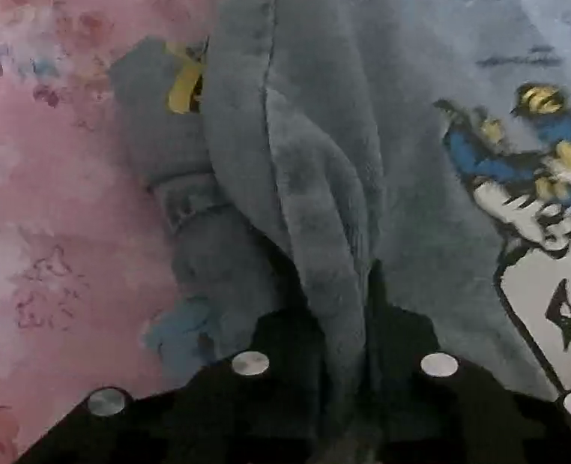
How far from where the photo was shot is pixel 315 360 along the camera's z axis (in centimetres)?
8.8

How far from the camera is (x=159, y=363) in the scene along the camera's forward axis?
151mm

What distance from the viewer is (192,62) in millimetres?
172

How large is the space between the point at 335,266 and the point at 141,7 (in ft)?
0.701

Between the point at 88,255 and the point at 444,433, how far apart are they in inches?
5.53

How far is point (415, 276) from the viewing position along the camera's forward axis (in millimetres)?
150

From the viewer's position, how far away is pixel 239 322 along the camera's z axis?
153 mm

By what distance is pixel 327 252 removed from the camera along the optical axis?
11.0 centimetres

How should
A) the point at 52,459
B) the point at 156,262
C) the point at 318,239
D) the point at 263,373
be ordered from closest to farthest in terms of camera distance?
the point at 52,459
the point at 263,373
the point at 318,239
the point at 156,262

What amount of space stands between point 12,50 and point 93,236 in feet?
0.412

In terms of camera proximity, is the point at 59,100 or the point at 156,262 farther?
the point at 59,100

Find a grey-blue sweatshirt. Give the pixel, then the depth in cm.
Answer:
(493, 103), 19.0 cm

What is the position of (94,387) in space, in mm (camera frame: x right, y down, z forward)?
(-65, 54, 142)

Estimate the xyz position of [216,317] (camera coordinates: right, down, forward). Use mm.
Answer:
(-25, 31, 163)

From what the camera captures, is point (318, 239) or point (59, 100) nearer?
point (318, 239)

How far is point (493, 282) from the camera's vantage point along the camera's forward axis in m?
0.151

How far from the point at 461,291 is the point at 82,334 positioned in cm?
13.1

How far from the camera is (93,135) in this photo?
19.1cm
